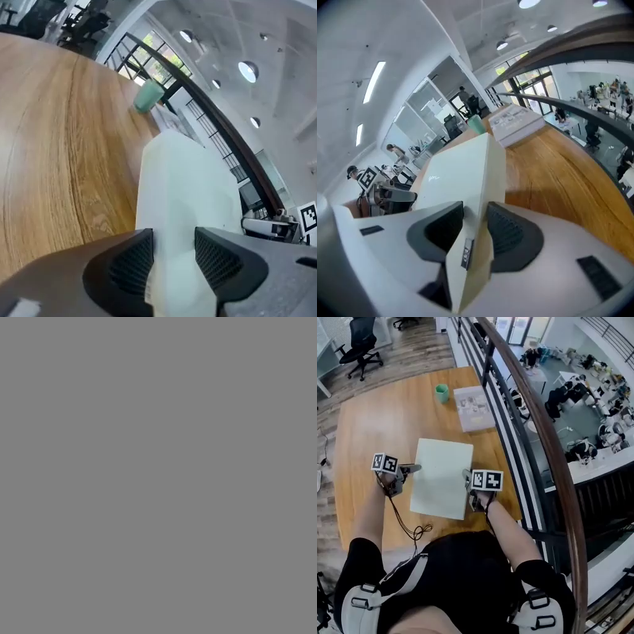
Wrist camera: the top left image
- Tell which is farther away: the surface at x=97, y=205 or the surface at x=231, y=91.
- The surface at x=231, y=91.
- From where the camera is, is the surface at x=261, y=94 the more distant one compared to the surface at x=232, y=118? Return a boolean.
- False
- Seen from the camera, which is farther off, the surface at x=97, y=182 or the surface at x=234, y=122?
- The surface at x=234, y=122.
- Let me check the distance from the surface at x=231, y=91 to the surface at x=97, y=205. A rough figure will do.
- 7.4 m.
- Estimate the camera's range to the surface at x=171, y=70. A rough figure will do.
- 0.9 m.
- Length of the straight line joining the surface at x=261, y=94 and the surface at x=232, y=118? A rough figure will do.
- 1.9 m.
- how far apart the surface at x=97, y=182 and the surface at x=234, y=122
A rough figure will do.
- 6.9 m.
